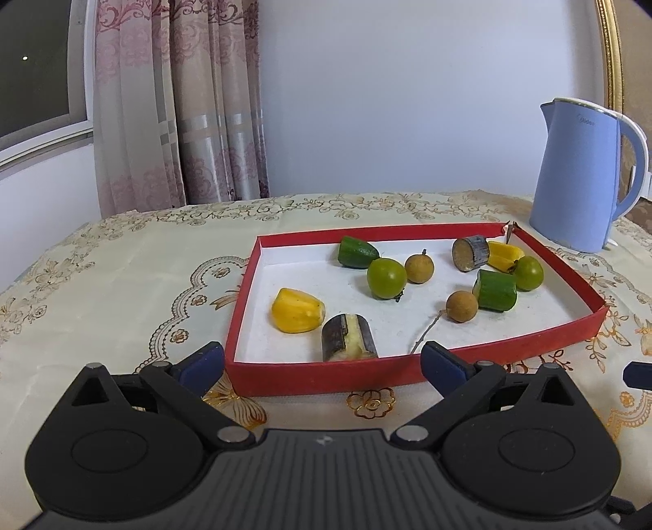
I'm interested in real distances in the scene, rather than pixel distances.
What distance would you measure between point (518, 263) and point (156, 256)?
44.0cm

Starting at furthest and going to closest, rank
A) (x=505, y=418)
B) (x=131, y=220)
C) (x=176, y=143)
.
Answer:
(x=176, y=143) > (x=131, y=220) > (x=505, y=418)

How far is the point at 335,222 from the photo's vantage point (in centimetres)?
43.3

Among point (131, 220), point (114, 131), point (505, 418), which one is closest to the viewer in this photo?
point (505, 418)

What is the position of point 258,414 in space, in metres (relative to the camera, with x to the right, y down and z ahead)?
(-0.041, 0.091, 0.175)

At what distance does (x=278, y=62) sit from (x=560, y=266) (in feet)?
3.95

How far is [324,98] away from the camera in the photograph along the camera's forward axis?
1.03 m

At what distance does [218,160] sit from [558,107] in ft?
2.77

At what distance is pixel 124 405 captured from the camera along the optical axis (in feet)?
0.21

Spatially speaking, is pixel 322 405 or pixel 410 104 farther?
pixel 410 104

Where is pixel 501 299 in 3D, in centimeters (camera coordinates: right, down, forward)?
(15.4, 2.5, 23.3)

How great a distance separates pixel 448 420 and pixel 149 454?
2.76 inches

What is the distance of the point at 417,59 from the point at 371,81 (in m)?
0.19

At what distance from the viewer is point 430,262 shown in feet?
0.93

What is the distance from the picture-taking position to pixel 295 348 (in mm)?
222

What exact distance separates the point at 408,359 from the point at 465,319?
0.299ft

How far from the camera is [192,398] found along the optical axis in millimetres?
74

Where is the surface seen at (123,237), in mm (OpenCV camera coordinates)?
(-338, -56, 433)

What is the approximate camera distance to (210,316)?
0.859ft

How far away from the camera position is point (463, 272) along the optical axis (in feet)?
1.00

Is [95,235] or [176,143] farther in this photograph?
[176,143]

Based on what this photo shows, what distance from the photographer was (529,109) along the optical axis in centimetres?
74.0

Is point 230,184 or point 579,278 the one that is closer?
point 579,278
